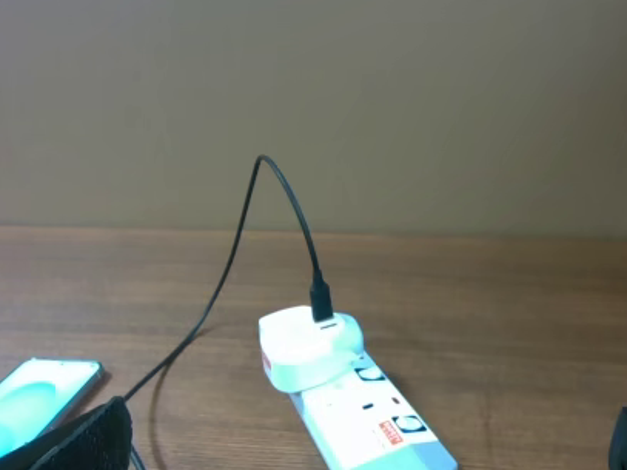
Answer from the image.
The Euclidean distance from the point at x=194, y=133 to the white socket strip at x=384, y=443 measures 45.3 cm.
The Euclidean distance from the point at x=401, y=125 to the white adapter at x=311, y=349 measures 33.4 cm.
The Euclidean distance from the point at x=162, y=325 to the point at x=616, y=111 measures 52.9 cm.
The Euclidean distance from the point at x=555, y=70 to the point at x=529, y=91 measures 3.4 cm.
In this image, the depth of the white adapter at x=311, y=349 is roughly 33.5 cm.
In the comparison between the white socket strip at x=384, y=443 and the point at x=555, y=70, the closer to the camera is the white socket strip at x=384, y=443.
